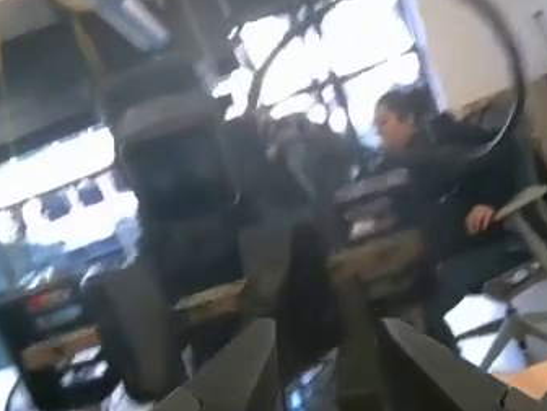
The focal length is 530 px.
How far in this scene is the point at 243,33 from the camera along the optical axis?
13.991 ft

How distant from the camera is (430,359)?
8.2 cm

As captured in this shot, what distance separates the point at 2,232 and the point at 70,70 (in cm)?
143.9

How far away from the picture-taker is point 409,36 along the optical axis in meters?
4.349

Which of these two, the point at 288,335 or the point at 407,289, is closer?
the point at 288,335

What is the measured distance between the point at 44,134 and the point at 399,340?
4.704 m

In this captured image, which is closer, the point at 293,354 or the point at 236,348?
the point at 236,348

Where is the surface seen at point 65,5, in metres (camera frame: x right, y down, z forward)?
(-1.622, -1.553, 4.259)

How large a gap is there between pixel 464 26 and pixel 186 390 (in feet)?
15.603

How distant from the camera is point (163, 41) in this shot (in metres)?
4.255

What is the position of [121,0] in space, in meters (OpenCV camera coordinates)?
(-0.901, -1.207, 3.228)

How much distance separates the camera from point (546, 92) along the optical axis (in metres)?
4.569

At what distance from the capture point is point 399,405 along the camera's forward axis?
88 mm

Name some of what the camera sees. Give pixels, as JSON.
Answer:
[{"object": "person", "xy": [414, 157]}]

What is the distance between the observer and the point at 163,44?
4.259 metres

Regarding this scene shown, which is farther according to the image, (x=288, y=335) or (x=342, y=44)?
(x=342, y=44)

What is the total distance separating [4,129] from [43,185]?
1.756ft

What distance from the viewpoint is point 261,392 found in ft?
0.248
